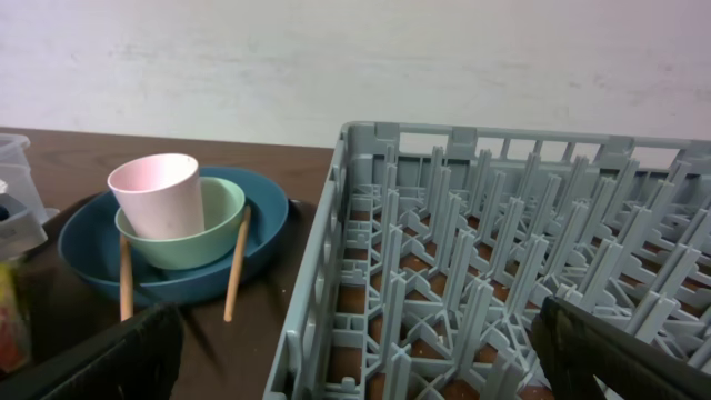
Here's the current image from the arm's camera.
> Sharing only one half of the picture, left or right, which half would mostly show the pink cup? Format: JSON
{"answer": "left"}
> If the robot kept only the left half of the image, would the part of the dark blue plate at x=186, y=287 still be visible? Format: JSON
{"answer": "yes"}
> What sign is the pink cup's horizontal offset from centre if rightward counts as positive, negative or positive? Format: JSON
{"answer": "negative"}
